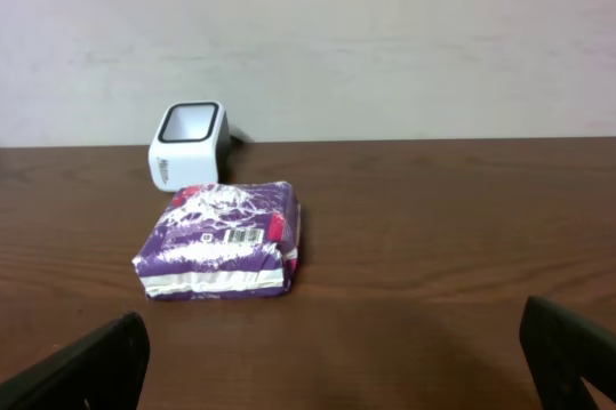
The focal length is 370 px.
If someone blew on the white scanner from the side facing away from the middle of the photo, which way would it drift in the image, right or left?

right

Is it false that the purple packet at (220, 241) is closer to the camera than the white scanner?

no

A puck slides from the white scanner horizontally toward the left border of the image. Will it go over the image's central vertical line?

no

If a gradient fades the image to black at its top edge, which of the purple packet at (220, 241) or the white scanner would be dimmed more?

the white scanner

